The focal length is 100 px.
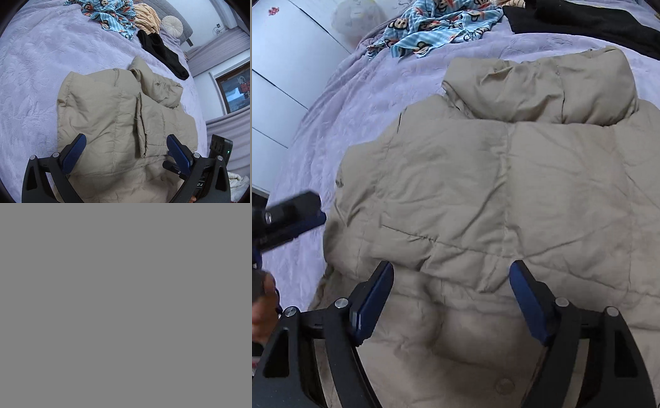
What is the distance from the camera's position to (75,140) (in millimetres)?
85

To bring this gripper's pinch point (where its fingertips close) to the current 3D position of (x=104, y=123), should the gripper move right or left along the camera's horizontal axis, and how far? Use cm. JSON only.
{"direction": "left", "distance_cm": 3.4}

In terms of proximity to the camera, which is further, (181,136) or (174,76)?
(174,76)

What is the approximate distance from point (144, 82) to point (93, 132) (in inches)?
7.37

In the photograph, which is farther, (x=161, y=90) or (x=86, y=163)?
(x=161, y=90)

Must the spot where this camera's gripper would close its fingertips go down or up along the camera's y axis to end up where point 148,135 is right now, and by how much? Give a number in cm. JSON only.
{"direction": "down", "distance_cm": 2.5}

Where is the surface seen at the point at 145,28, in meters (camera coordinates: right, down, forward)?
(0.158, -0.612, 0.567)

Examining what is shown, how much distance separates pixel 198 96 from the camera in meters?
0.797

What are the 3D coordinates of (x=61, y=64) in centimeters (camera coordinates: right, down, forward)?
(-14.9, -9.6, 16.9)

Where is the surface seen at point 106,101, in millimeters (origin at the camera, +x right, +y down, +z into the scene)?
(-33, -8, 161)

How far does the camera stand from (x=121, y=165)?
15.0 centimetres

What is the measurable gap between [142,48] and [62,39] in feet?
1.257

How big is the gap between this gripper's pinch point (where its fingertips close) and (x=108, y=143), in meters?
0.048

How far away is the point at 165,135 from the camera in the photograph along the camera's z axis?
0.226 metres

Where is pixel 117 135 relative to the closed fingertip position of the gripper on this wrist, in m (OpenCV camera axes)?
(-0.016, 0.017, 0.036)

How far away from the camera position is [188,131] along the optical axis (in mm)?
309

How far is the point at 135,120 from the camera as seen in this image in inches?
7.63

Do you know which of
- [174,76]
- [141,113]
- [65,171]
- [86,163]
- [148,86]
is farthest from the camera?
[174,76]

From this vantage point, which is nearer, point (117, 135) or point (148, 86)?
point (117, 135)

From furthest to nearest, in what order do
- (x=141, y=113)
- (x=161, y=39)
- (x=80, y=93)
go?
(x=161, y=39)
(x=141, y=113)
(x=80, y=93)

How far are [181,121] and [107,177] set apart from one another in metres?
0.292

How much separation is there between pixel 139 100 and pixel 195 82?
67.06 inches

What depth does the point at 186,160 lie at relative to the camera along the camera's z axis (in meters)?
0.058

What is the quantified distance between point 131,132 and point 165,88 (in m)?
0.206

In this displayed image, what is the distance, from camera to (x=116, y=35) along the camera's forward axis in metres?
0.313

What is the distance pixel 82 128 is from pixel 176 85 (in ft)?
1.210

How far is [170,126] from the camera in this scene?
249 millimetres
